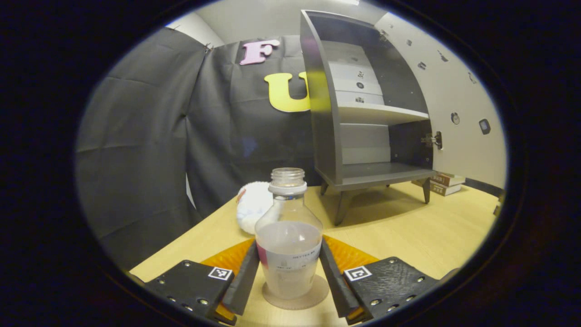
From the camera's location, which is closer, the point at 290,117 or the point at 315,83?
the point at 315,83

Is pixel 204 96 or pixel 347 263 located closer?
pixel 347 263

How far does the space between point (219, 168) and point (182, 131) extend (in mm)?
358

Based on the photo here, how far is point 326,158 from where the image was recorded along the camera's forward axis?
40.0 centimetres

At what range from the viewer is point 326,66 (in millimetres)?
271

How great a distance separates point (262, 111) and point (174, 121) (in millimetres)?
524

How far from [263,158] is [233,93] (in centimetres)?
47.3

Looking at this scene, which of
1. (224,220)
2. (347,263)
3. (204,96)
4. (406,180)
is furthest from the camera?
(204,96)

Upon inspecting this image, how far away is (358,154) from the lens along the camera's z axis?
579 millimetres

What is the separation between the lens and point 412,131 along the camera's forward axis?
15.54 inches

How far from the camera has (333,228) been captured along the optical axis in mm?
344

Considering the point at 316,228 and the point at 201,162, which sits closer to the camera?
the point at 316,228

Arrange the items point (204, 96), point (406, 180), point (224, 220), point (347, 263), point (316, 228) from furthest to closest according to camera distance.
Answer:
point (204, 96) > point (224, 220) > point (406, 180) > point (316, 228) > point (347, 263)

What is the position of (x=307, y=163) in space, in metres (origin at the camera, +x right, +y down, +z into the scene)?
(0.086, -0.019, 0.758)

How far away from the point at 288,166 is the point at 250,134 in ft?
0.924

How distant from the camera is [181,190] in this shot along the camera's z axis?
0.633 metres

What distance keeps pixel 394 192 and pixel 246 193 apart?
0.599 meters

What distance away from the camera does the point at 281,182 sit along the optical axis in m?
0.113

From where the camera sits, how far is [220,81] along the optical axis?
0.695 meters

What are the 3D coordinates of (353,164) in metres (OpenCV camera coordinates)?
(0.260, -0.011, 0.564)

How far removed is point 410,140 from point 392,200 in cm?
28.0

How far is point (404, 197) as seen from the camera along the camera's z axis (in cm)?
44.8

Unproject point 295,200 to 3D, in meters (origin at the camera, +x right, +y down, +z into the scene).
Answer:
(0.003, 0.031, 0.113)
